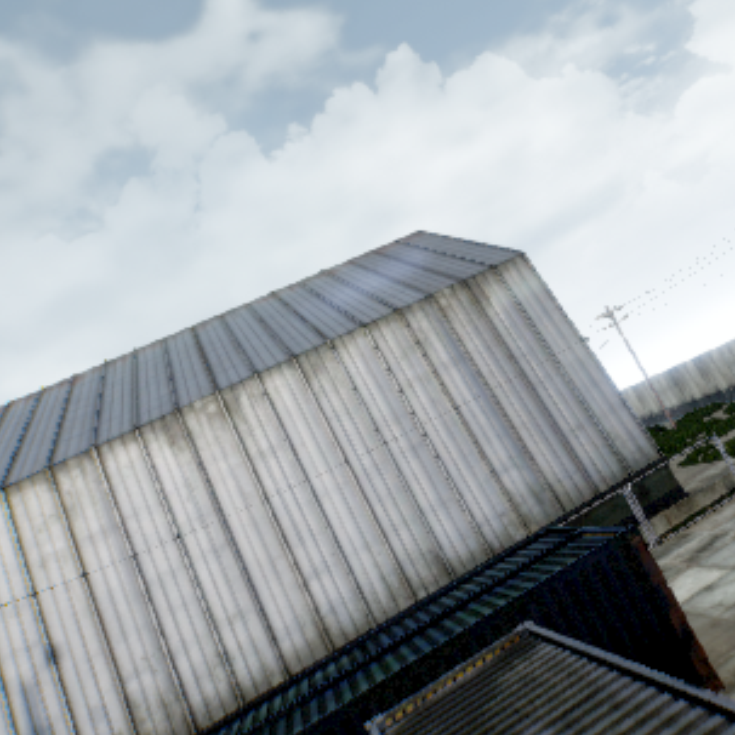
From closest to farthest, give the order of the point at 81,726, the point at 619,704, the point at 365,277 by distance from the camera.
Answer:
the point at 619,704, the point at 81,726, the point at 365,277

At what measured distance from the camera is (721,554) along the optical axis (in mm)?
20211

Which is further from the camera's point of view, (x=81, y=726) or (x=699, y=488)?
(x=699, y=488)

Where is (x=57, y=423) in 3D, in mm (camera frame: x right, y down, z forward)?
(-11954, 2029, 32898)

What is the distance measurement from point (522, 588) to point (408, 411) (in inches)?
560

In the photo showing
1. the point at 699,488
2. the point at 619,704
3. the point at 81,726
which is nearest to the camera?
the point at 619,704

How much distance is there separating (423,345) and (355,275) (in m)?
9.95

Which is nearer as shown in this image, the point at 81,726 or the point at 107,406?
the point at 81,726

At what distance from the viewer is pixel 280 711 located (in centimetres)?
1504

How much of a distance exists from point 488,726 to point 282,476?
19371 mm

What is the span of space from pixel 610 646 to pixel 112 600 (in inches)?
696

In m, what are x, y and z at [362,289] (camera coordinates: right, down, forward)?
(-0.04, -3.54, 34.94)

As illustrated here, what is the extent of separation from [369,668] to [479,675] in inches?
187

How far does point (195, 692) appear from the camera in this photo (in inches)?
989

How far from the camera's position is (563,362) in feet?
94.9

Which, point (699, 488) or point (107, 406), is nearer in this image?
point (699, 488)

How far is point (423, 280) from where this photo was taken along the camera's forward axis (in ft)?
107

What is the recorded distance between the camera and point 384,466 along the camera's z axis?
2758 cm

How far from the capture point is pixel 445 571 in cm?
2614

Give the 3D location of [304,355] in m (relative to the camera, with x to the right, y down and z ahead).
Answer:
(-2.15, -0.53, 29.33)

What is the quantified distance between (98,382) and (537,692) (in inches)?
1238

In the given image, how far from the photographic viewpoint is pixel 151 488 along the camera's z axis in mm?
27561

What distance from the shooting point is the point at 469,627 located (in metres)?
13.2
